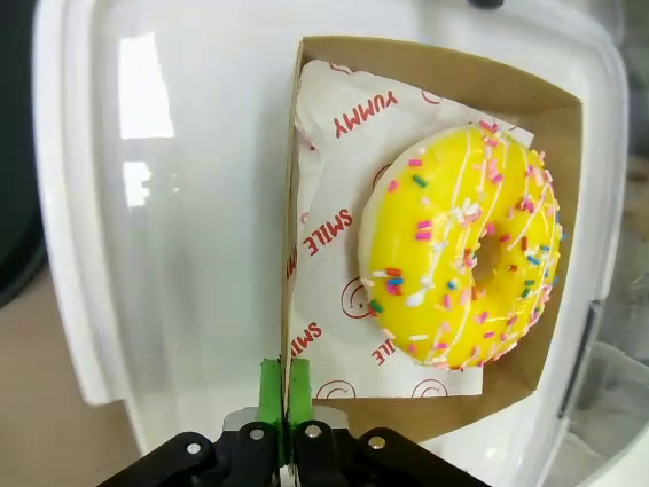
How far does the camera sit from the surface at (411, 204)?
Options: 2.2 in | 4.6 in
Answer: 4.6 in
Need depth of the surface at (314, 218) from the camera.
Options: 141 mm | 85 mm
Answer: 141 mm
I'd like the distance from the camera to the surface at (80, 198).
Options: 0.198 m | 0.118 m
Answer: 0.118 m
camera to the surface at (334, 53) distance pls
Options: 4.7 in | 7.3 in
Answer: 4.7 in
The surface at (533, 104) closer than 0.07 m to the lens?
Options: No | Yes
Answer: No
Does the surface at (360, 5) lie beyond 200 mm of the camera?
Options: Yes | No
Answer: No
